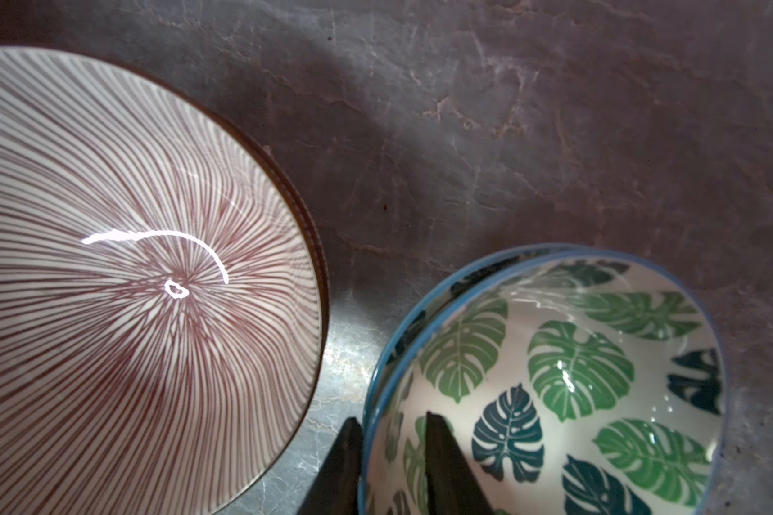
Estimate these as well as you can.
left/right shift for the leaf bowl located at (567,367) = 8 centimeters right
forward gap from the fingertips along the gripper's axis to the leaf bowl located at (567,367) = 4 centimeters
